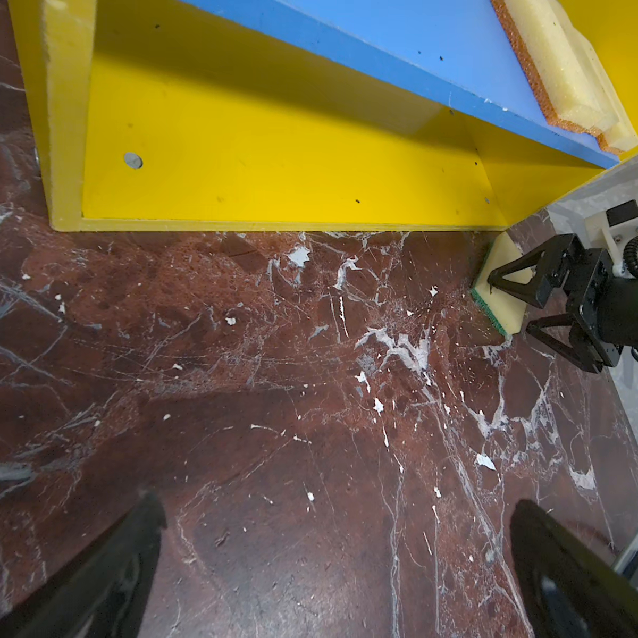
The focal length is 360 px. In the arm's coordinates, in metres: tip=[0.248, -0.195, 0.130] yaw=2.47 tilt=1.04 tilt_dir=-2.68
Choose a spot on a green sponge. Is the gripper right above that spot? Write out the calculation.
Green sponge: at (504, 309)
Going straight down, the gripper lands at: (193, 512)
Error right in the picture ≈ 0.330 m
Error up in the picture ≈ 0.194 m
Picture right, in the arm's axes = (cos(yaw), sin(yaw)) = (cos(2.47), sin(2.47)) = (-0.783, 0.622)
Picture up, in the arm's axes = (-sin(yaw), cos(yaw)) = (-0.622, -0.783)
Move = error right · picture right + error up · picture up = 0.330 · (-0.783, 0.622) + 0.194 · (-0.622, -0.783) = (-0.379, 0.053) m
New position = tip + move = (0.248, -0.195) + (-0.379, 0.053) = (-0.131, -0.142) m
Length of the move = √((-0.379)² + 0.053²) = 0.383 m
Lined up (within 0.02 m)? 0.383 ≥ 0.02, so no
